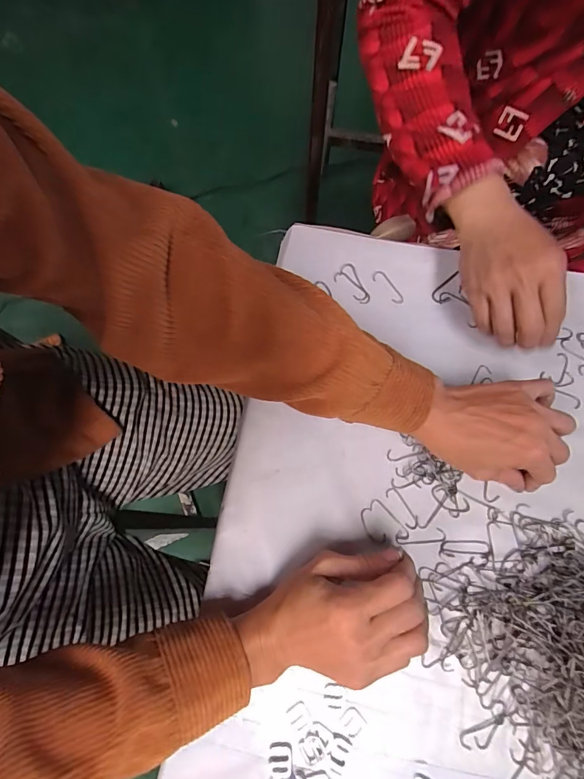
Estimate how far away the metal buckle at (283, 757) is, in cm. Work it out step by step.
Edges: (278, 741), (282, 778)
Real size: about 2.8 cm
Size in pixels = sqrt((282 - 278)^2 + (778 - 741)^2) = 37 px
Focal length: about 400 px
Depth = focal length * real size / size in pixels = 400 * 2.8 / 37 = 30.3 cm
